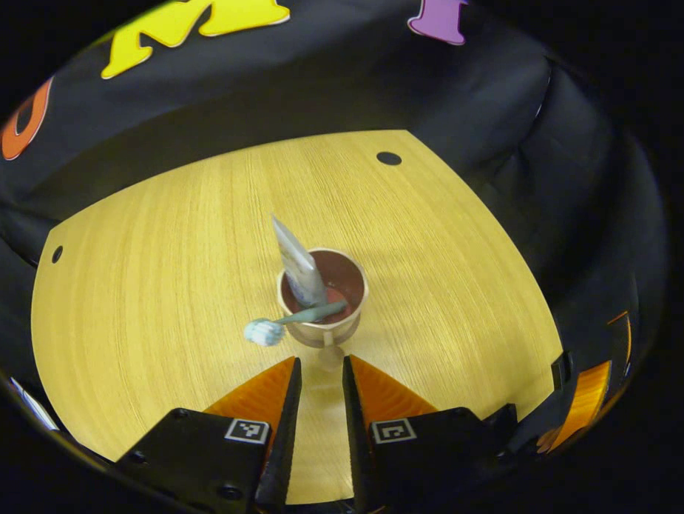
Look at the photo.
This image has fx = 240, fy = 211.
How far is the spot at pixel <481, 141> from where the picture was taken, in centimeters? 35.7
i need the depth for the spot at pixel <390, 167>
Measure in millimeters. 376
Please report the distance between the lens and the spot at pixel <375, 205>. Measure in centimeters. 33.8
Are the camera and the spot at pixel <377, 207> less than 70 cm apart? yes
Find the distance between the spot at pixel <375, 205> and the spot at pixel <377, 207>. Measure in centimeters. 0.5
